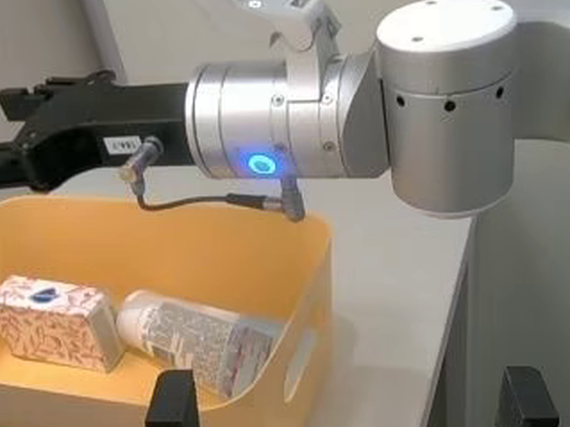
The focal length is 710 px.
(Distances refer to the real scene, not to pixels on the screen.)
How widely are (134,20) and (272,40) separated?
596 mm

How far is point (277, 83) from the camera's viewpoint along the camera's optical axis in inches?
12.60

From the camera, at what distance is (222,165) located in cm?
33.9

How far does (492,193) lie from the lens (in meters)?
0.314

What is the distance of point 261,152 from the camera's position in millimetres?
327

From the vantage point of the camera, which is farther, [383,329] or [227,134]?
[383,329]

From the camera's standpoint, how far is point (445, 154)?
11.80 inches

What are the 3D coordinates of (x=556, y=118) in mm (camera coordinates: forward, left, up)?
(314, -122, 42)

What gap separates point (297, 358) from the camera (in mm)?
472

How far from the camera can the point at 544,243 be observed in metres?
0.845

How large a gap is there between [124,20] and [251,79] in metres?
0.593

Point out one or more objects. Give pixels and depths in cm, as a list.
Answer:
- bottle [202, 334]: 50.3 cm

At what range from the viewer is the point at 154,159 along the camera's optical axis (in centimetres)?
34.9

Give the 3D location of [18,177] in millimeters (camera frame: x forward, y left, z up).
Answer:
(358, 131, 17)

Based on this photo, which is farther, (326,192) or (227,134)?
(326,192)

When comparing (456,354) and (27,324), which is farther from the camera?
(456,354)

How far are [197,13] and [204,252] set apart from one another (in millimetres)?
398

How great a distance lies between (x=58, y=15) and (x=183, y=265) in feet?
1.466
